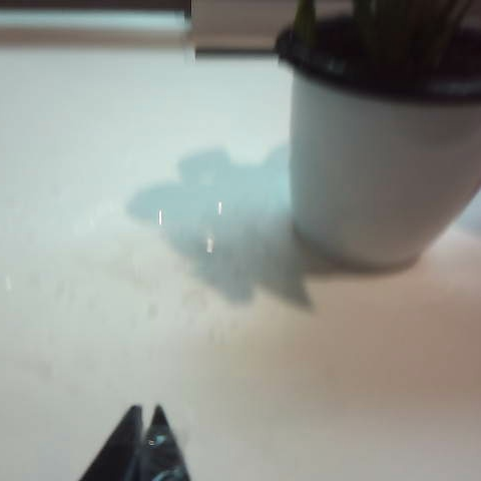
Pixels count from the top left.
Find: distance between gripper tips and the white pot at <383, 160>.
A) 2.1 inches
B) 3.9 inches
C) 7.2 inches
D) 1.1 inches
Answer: C) 7.2 inches
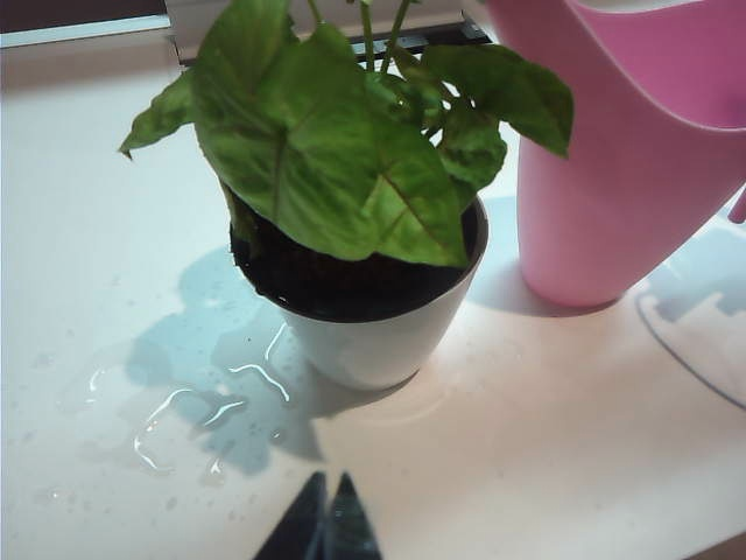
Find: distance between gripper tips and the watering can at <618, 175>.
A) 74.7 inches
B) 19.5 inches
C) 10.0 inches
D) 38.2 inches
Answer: C) 10.0 inches
